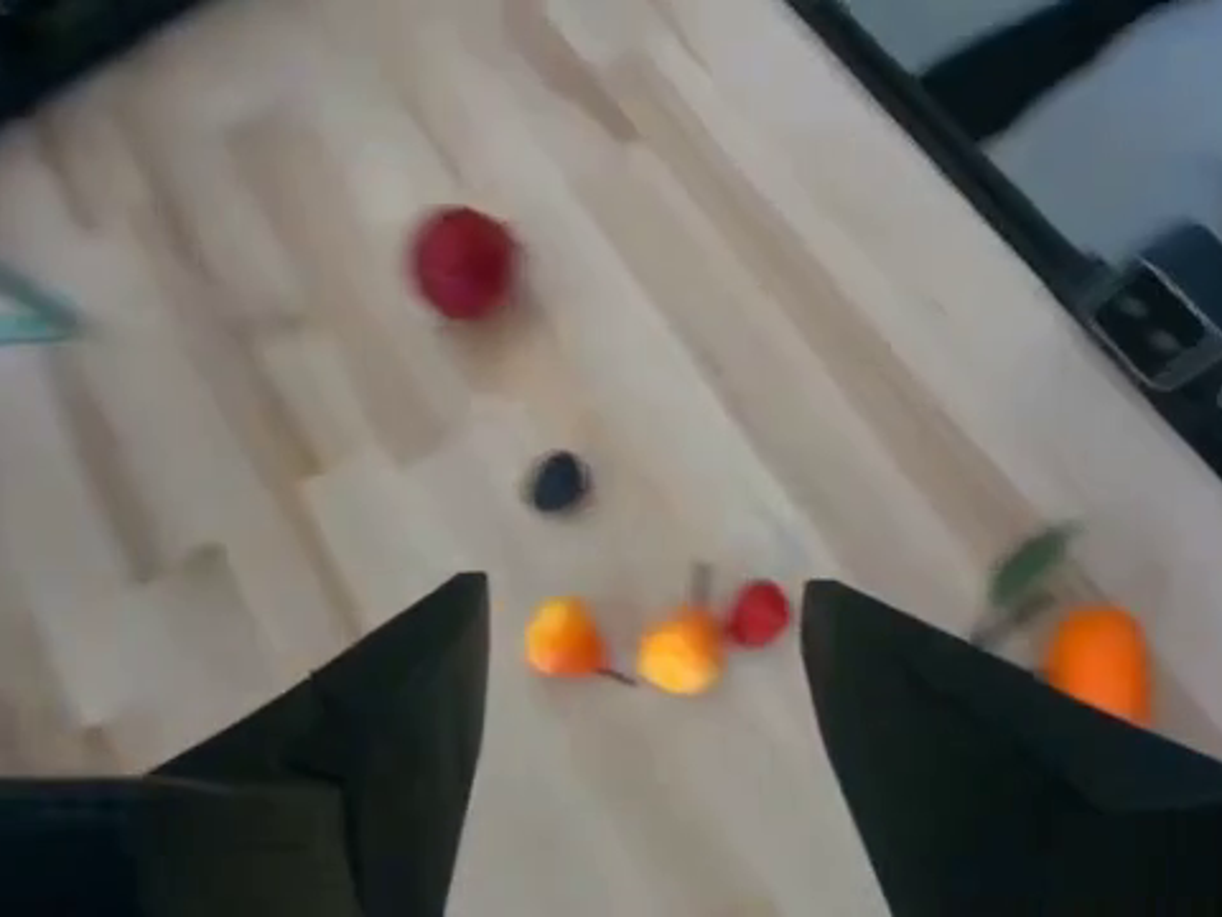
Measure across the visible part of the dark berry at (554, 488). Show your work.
Physical size ≈ 2.7 cm
Edges: (534, 509), (581, 462)
Apparent size = √((581 − 534)² + (509 − 462)²) = 66 px
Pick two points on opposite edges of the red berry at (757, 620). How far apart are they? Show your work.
Physical size ≈ 2.4 cm
Edges: (757, 582), (757, 645)
Apparent size = 645 − 582 = 63 px
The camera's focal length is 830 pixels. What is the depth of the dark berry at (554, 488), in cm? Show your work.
Depth = focal length × physical size ÷ apparent size = 830 × 2.7 ÷ 66 = 34.0 cm
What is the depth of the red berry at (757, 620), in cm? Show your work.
Depth = focal length × physical size ÷ apparent size = 830 × 2.4 ÷ 63 = 31.6 cm
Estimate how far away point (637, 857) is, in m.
0.309
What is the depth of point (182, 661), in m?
0.355
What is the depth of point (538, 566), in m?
0.344
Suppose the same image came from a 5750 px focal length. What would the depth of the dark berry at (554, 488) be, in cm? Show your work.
Depth = focal length × physical size ÷ apparent size = 5750 × 2.7 ÷ 66 = 235.2 cm
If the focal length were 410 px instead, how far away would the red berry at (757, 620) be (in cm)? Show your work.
Depth = focal length × physical size ÷ apparent size = 410 × 2.4 ÷ 63 = 15.6 cm
